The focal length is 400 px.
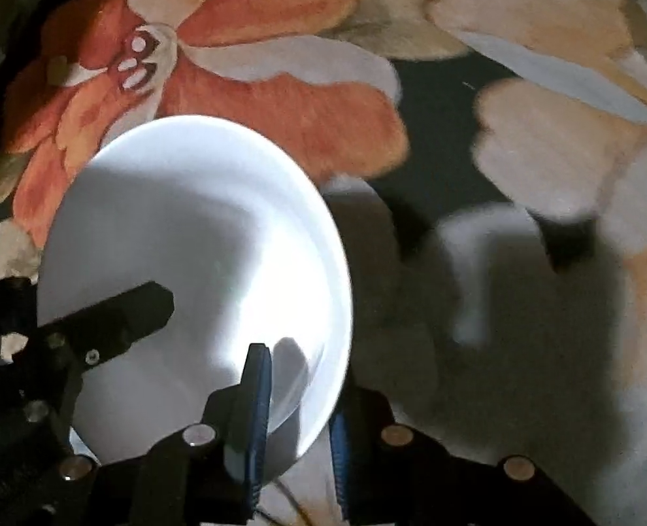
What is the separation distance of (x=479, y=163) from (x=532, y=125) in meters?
0.043

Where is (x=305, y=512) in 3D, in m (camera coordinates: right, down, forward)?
(-0.008, 0.140, 0.194)

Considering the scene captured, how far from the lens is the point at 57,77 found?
0.278 meters

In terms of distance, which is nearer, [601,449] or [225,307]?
[225,307]

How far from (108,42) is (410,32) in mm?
247

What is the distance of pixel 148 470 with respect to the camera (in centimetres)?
6.2

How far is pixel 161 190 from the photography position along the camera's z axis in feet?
0.397

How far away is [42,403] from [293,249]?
8.3 centimetres

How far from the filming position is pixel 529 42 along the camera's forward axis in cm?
20.2

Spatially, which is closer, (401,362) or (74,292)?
(74,292)

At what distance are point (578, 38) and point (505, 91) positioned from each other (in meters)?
0.081

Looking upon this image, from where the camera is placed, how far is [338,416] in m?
0.086

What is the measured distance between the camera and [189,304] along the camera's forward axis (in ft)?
0.452

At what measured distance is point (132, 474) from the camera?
0.063 m

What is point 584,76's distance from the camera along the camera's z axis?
19.2 centimetres

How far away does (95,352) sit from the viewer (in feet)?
0.334

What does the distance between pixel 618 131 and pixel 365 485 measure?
241mm

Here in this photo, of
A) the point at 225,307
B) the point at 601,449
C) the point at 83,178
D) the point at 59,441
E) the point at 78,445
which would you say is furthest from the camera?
the point at 78,445

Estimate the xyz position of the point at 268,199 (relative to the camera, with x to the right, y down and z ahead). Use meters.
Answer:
(-0.016, -0.019, 0.116)

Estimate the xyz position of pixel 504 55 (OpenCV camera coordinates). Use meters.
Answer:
(0.113, -0.126, 0.204)

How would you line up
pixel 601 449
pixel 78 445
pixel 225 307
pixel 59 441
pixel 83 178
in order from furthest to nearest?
1. pixel 78 445
2. pixel 601 449
3. pixel 225 307
4. pixel 83 178
5. pixel 59 441

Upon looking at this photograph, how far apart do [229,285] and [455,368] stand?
0.403 feet
